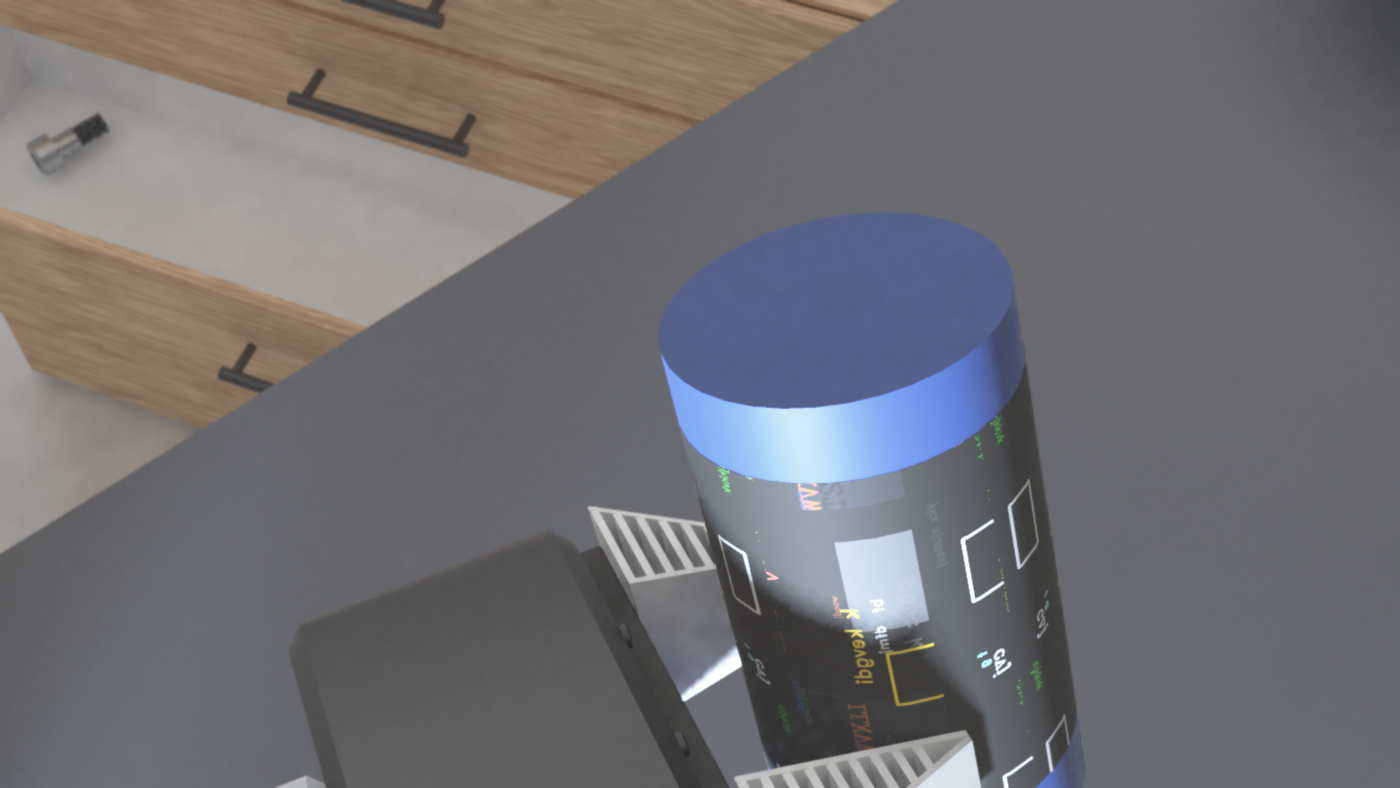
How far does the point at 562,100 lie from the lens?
1.477 metres

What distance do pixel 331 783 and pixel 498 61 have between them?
1.143 m

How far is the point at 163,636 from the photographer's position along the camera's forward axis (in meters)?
0.804

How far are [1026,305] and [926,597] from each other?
1.739 feet

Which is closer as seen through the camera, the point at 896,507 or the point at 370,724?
the point at 896,507

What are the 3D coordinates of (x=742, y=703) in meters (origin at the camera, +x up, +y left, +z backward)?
(-0.114, -0.016, -0.782)

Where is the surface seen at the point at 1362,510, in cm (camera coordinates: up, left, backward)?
(-4.5, -25.5, -81.8)

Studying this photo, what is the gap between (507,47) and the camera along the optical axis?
57.17 inches

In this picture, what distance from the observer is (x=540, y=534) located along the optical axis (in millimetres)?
431

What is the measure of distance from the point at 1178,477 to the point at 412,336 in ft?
1.032

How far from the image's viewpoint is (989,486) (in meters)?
0.355

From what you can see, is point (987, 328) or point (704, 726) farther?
point (704, 726)

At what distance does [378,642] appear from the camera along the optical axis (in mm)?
409

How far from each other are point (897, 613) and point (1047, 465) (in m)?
0.484

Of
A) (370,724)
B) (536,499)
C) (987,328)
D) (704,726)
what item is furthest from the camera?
(536,499)

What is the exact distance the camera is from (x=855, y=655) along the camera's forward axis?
36.6 cm

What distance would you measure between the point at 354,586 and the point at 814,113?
29.6 cm

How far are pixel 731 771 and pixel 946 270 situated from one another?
17.11 inches

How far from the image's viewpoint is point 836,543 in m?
0.353

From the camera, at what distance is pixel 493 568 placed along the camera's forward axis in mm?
421

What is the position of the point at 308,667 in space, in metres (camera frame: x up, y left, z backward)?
(-0.053, 0.075, -0.408)

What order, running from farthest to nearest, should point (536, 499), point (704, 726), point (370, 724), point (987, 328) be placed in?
point (536, 499)
point (704, 726)
point (370, 724)
point (987, 328)

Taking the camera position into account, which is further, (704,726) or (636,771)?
(704,726)
